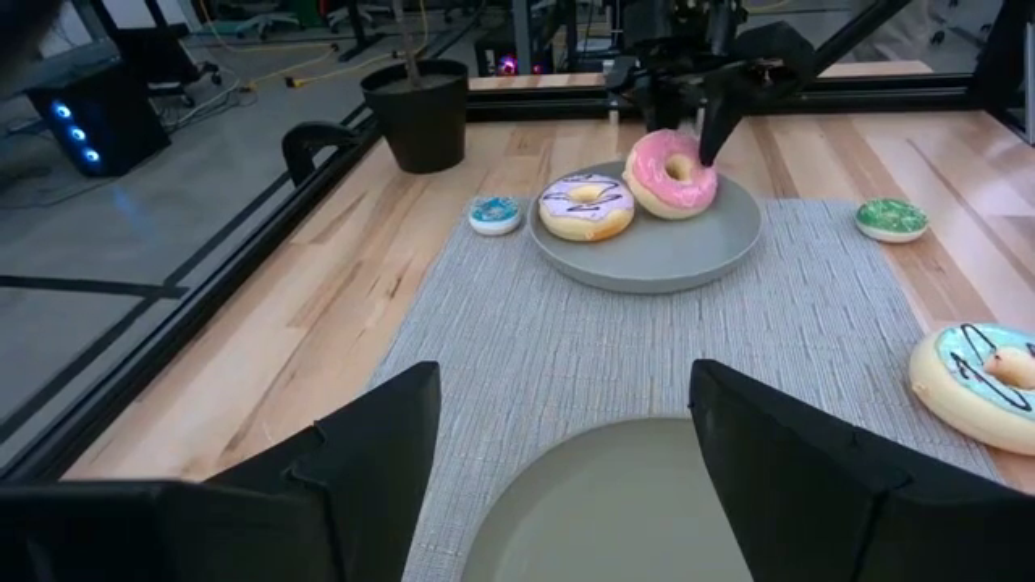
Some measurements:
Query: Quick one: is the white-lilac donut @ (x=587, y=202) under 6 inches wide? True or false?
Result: true
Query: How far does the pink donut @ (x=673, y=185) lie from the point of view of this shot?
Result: approximately 17.8 inches
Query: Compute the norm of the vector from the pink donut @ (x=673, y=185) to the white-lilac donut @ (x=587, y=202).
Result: approximately 3.0 inches
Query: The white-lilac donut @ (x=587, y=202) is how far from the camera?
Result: approximately 17.8 inches
